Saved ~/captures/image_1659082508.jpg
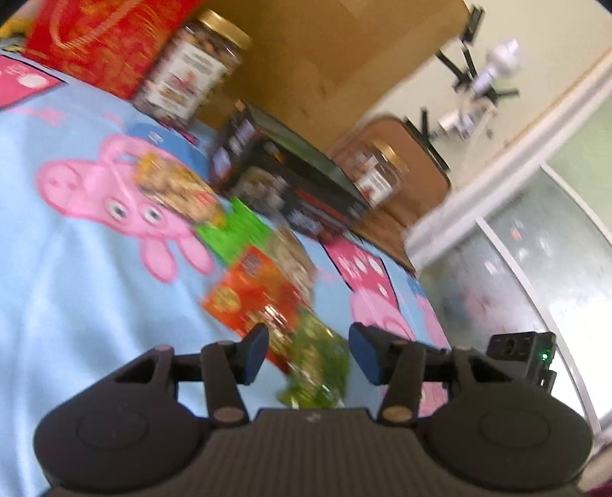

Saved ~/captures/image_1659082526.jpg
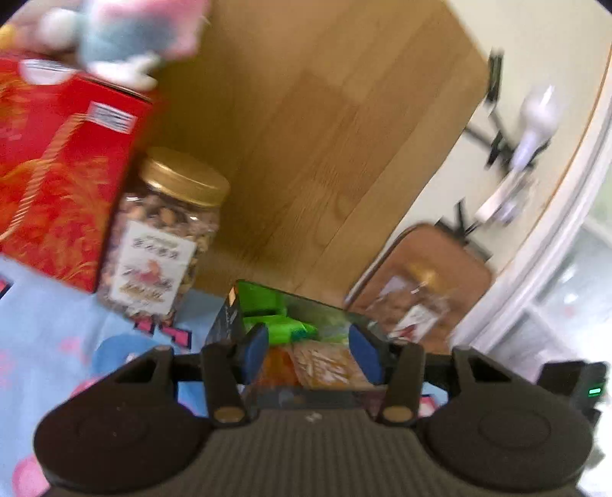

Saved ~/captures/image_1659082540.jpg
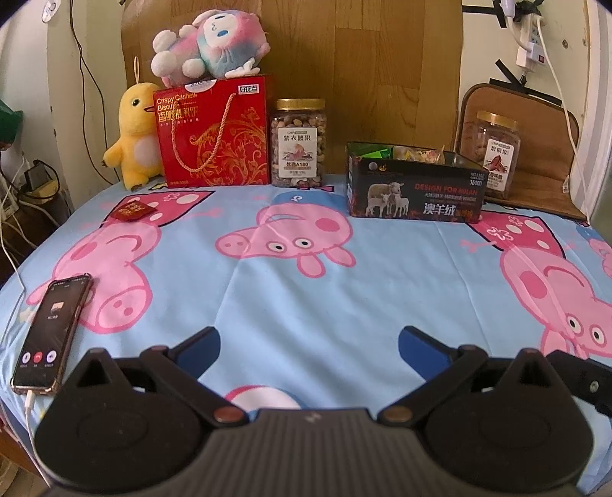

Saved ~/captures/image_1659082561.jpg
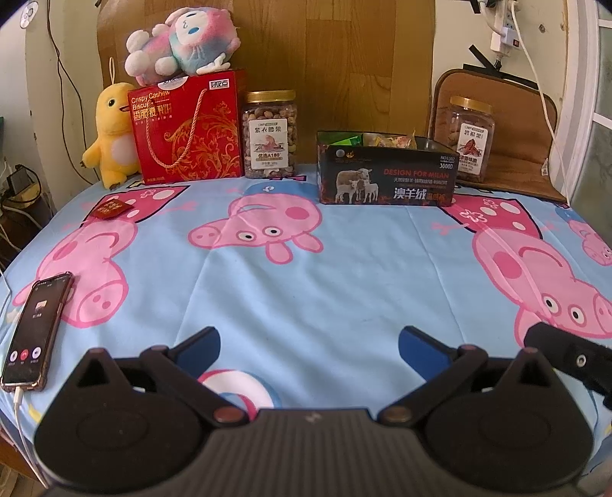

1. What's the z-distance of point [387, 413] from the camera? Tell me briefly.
The range from the camera to point [387, 413] is 5.9 cm.
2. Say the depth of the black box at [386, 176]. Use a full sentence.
The black box at [386, 176] has a depth from the camera of 36.2 cm.
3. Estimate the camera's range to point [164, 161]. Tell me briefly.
Measured from the camera, point [164, 161] is 45.1 cm away.
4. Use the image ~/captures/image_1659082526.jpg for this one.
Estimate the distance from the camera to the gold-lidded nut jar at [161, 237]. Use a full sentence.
The estimated depth of the gold-lidded nut jar at [161, 237] from the camera is 21.3 cm.
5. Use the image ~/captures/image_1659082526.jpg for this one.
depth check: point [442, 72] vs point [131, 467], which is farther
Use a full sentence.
Comparing how far point [442, 72] and point [131, 467] are from the camera, the farther is point [442, 72].
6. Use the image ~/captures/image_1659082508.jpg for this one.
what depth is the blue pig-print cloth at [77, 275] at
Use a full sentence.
The distance between the lens and the blue pig-print cloth at [77, 275] is 11.9 cm.
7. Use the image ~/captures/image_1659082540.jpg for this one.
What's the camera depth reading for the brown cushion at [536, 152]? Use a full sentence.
Measured from the camera, the brown cushion at [536, 152] is 48.7 cm away.
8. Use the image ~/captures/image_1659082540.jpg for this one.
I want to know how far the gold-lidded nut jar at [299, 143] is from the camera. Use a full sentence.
The gold-lidded nut jar at [299, 143] lies at roughly 43.2 cm from the camera.
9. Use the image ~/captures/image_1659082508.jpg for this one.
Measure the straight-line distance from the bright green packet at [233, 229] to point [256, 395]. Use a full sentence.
The estimated distance from point [256, 395] to the bright green packet at [233, 229] is 13.7 cm.
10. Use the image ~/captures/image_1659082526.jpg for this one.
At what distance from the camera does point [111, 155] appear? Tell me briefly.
Point [111, 155] has a depth from the camera of 16.7 cm.
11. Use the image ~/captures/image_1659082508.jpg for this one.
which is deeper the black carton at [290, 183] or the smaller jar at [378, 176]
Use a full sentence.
Looking at the black carton at [290, 183] and the smaller jar at [378, 176], the one further back is the smaller jar.
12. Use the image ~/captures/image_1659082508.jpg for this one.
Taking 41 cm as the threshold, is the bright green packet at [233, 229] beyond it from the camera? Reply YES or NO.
NO
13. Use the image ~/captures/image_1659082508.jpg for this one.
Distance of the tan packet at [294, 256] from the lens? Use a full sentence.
The tan packet at [294, 256] is at a depth of 27.5 cm.
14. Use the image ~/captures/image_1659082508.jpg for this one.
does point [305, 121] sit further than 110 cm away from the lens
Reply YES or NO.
NO
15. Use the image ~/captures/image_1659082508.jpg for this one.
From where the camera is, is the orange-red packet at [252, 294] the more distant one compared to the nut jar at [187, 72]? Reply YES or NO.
NO
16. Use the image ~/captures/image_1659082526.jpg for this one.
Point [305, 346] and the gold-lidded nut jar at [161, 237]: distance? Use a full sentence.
The distance separating point [305, 346] and the gold-lidded nut jar at [161, 237] is roughly 15.9 cm.
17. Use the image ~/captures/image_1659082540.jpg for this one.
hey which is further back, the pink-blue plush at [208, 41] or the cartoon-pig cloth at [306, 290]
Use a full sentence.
Between the pink-blue plush at [208, 41] and the cartoon-pig cloth at [306, 290], the greater distance from the camera belongs to the pink-blue plush.
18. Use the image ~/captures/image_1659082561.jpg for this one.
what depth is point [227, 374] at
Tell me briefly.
The camera sees point [227, 374] at a depth of 18.7 cm.
